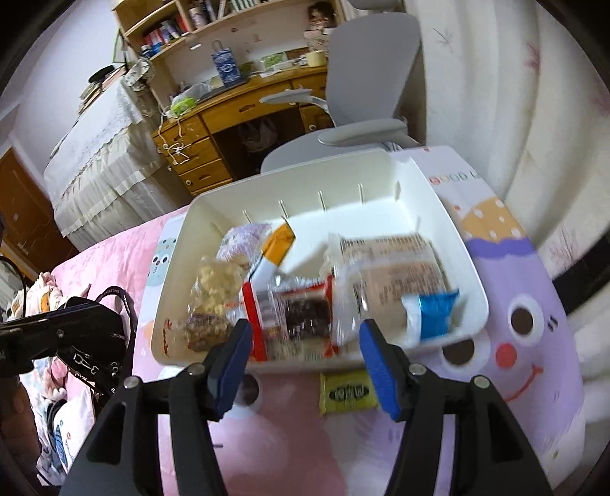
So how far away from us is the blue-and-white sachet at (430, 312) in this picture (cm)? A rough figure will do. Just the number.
16
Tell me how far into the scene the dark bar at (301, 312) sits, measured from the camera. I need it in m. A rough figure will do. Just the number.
0.20
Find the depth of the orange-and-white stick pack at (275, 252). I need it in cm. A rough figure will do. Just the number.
24
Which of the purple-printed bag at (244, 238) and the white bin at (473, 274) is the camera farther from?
purple-printed bag
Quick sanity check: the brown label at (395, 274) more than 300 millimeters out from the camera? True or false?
false
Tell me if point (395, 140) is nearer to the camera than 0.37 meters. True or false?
false
